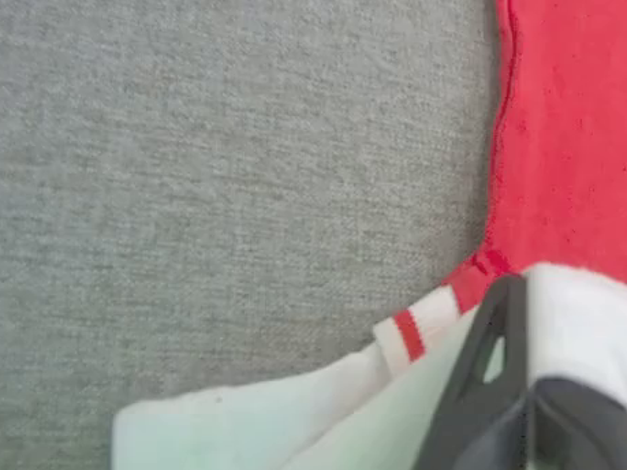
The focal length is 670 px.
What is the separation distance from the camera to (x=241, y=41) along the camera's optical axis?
0.155 meters

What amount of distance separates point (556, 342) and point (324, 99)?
3.49 inches

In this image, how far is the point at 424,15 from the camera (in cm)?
17.1

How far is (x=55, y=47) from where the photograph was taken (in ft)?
0.478

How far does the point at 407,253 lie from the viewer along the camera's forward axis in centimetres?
14.7

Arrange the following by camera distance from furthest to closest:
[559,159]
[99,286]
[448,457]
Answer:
[559,159] → [99,286] → [448,457]

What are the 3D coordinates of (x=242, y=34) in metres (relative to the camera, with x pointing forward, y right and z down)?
(0.156, -0.015, -0.044)

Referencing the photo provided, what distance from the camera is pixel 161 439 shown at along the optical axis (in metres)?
0.125

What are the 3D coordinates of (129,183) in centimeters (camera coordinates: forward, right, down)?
(14.0, -3.3, -1.0)

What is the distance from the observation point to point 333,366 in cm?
13.3

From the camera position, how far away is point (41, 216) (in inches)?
5.29

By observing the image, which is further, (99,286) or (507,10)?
(507,10)

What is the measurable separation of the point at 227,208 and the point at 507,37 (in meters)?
0.086

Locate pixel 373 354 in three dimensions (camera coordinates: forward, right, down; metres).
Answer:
(0.134, 0.012, 0.024)

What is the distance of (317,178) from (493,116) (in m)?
0.050

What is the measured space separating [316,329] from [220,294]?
1.9cm

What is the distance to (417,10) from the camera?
0.171 meters

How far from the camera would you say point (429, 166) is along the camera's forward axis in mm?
156

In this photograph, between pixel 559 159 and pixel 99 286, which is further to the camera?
pixel 559 159

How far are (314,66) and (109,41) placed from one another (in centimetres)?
4.1

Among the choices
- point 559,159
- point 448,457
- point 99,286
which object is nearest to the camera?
point 448,457

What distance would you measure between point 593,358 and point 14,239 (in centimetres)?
10.1

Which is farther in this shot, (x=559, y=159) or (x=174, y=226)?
(x=559, y=159)
